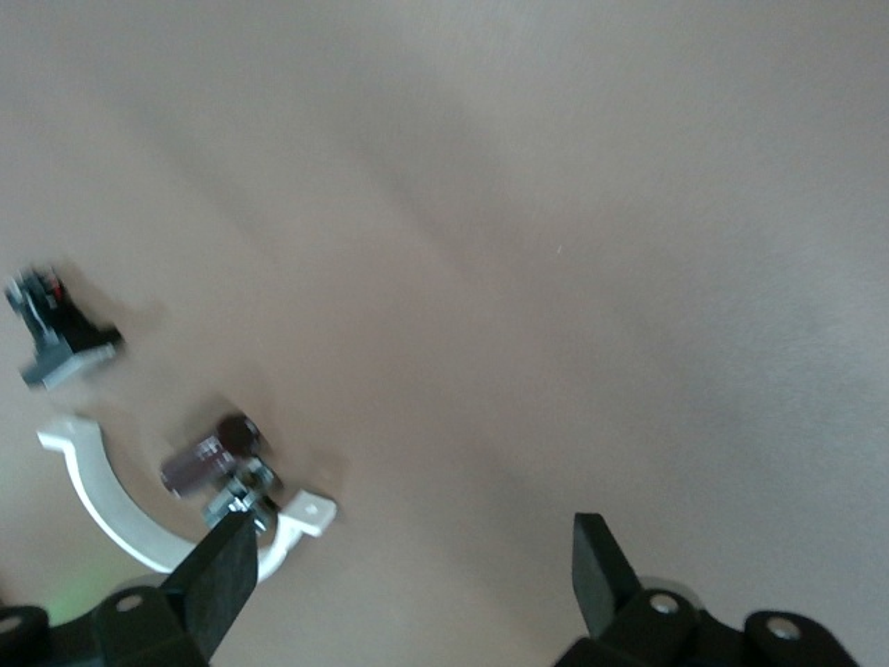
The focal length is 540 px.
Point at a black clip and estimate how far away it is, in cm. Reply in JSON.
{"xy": [56, 327], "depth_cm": 31.2}
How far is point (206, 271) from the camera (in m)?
0.293
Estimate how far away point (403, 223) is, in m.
0.259
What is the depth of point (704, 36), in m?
0.205
